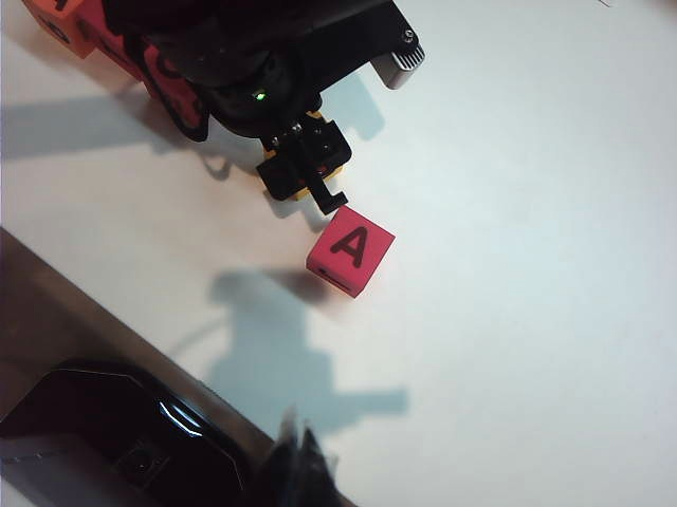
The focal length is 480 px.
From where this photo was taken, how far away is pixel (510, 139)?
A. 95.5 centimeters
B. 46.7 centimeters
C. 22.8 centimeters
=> B. 46.7 centimeters
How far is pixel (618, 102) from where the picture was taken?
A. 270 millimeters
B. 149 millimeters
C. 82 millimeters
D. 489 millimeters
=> D. 489 millimeters
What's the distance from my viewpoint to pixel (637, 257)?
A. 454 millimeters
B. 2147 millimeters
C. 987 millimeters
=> A. 454 millimeters
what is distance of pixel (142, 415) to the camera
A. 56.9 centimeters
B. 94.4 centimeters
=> B. 94.4 centimeters
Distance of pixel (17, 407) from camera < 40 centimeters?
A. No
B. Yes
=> A. No
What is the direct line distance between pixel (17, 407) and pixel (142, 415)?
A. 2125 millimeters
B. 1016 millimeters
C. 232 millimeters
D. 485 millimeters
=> C. 232 millimeters
